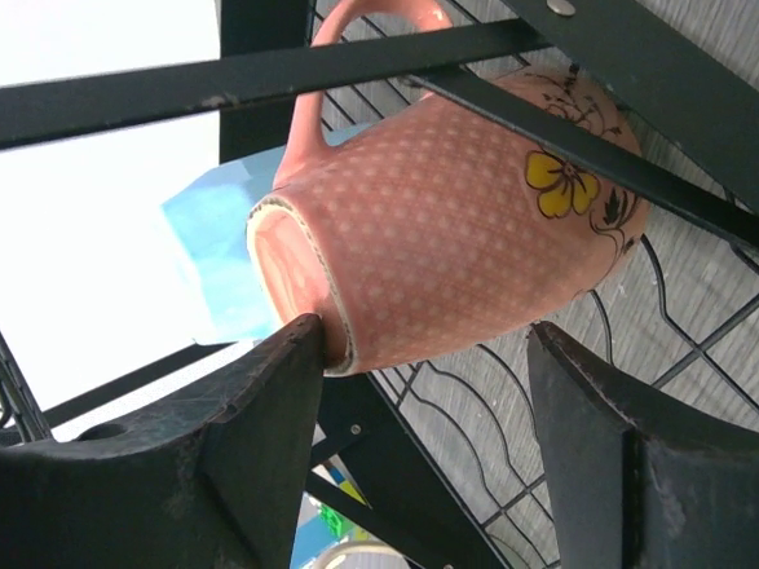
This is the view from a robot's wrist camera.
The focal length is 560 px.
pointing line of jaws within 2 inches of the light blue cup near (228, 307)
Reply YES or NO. NO
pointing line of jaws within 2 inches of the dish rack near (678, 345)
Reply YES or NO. NO
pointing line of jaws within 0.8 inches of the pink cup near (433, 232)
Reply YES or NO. NO
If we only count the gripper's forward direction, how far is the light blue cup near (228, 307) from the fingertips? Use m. Around 0.042 metres
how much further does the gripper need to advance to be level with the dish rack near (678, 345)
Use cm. Around 2.1 centimetres
